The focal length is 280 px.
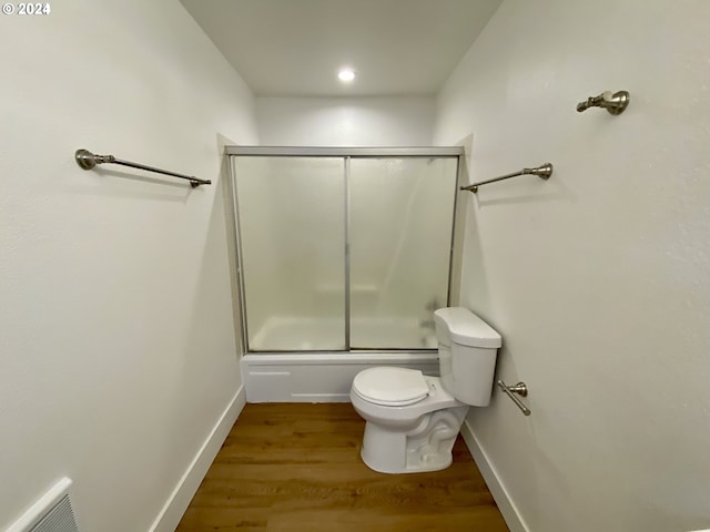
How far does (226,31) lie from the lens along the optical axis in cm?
147

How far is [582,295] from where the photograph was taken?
0.82 metres

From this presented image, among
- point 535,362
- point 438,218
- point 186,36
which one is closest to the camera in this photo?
point 535,362

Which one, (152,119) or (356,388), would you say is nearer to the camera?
(152,119)

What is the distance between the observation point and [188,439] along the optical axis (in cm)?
132

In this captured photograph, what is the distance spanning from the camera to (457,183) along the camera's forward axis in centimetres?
182

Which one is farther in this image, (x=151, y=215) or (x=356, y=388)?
(x=356, y=388)

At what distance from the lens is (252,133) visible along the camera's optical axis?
7.56ft

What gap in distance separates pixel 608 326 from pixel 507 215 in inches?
25.1

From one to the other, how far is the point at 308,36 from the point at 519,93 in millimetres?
1154

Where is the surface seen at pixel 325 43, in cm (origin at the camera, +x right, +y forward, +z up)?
(-17, 159, 128)

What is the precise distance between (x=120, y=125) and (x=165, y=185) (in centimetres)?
27

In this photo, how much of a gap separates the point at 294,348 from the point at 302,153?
137 centimetres

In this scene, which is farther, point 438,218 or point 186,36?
point 438,218

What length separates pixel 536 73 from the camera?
1.03 m

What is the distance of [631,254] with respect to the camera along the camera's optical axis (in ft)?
2.21

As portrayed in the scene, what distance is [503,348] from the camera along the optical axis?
1.27 metres

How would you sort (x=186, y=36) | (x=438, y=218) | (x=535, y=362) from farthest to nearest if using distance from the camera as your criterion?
(x=438, y=218), (x=186, y=36), (x=535, y=362)

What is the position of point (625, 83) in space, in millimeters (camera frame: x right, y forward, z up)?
(666, 683, 450)

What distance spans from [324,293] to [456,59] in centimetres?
178

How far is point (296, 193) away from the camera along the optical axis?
1.92 metres

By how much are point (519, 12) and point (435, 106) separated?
132 cm

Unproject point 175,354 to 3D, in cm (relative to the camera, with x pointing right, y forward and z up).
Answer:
(-79, 123, -39)
